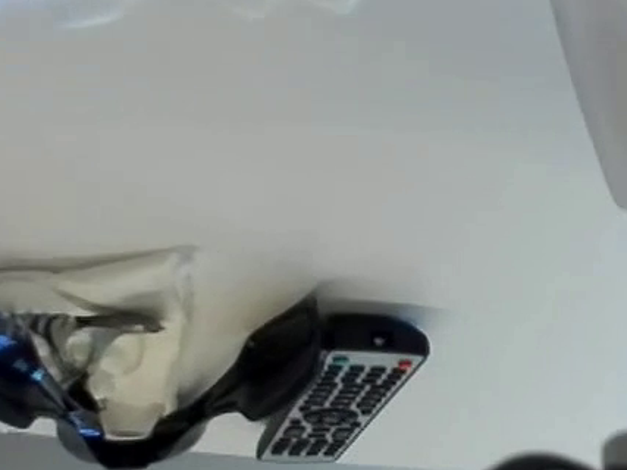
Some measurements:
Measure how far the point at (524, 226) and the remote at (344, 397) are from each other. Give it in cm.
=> 16.7 cm
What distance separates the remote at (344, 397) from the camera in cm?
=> 54.9 cm
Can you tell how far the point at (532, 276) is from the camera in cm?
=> 46.7 cm
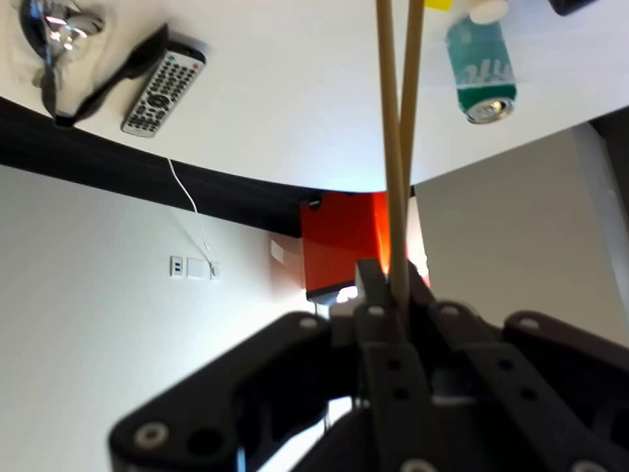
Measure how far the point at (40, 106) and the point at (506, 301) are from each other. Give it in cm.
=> 169.4 cm
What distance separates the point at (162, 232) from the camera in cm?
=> 258.9 cm
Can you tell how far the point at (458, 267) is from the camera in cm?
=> 199.9 cm
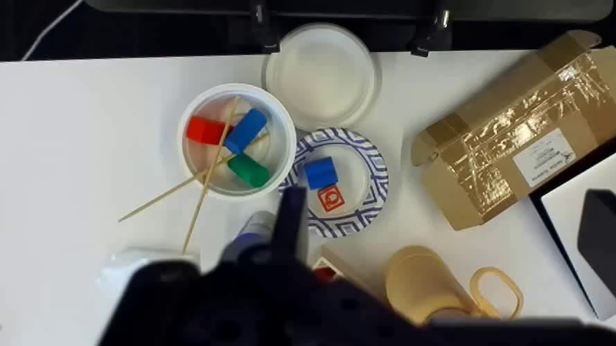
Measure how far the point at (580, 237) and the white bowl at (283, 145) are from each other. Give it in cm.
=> 57.6 cm
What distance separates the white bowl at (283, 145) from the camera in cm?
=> 71.6 cm
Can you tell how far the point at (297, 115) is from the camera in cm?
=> 72.6 cm
